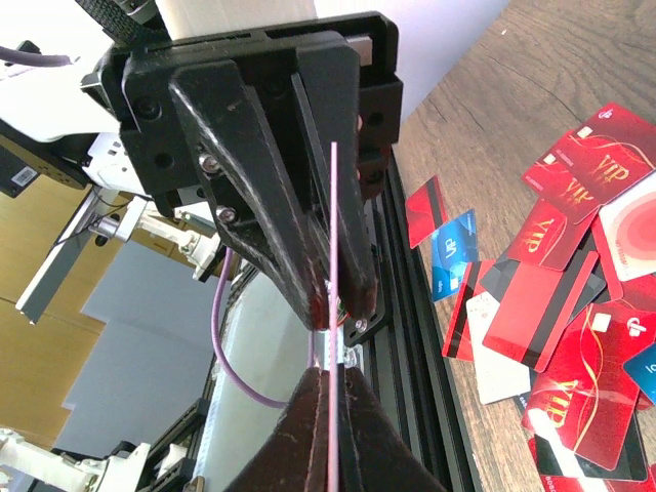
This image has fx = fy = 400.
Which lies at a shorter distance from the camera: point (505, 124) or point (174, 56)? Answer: Point (174, 56).
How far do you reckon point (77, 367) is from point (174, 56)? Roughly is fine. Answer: 347 cm.
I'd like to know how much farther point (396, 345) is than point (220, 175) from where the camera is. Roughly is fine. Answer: 25 cm.
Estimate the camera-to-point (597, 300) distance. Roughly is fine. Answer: 24 cm.
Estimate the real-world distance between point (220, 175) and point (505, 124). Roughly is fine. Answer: 36 cm.
